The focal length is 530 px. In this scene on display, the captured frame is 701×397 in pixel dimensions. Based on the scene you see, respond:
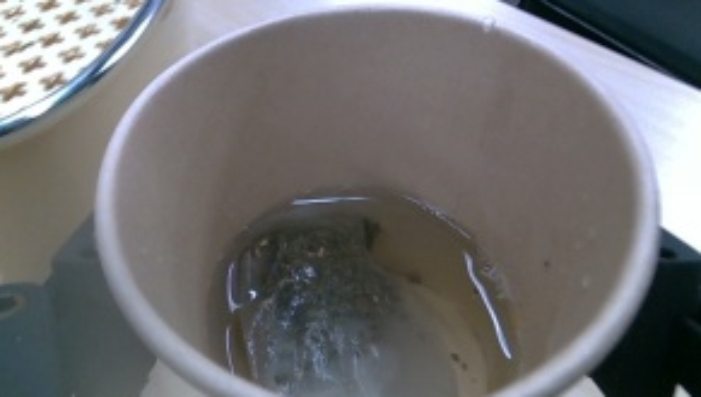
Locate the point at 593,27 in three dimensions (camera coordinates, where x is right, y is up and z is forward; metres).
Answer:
(0.388, 0.275, 0.857)

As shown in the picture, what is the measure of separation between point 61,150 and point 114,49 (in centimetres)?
2.5

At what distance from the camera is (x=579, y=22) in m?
0.868

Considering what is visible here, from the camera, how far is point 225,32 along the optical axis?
0.336 m

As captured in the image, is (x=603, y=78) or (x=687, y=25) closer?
(x=603, y=78)

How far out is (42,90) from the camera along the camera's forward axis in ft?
0.446

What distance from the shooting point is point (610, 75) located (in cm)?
34.2

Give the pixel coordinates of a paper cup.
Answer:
[372, 224]

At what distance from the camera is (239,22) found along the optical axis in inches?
13.54

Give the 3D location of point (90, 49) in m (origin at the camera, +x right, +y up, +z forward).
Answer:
(-0.079, 0.045, 0.149)

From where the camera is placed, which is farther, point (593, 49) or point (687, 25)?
point (687, 25)

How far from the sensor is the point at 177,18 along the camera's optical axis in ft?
0.452

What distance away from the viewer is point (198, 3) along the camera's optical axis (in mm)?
355

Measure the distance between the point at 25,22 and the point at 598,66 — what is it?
1.079 ft

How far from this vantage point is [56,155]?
10.7 cm

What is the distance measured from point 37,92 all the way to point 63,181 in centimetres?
3.9

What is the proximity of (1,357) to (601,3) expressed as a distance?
38.25 inches
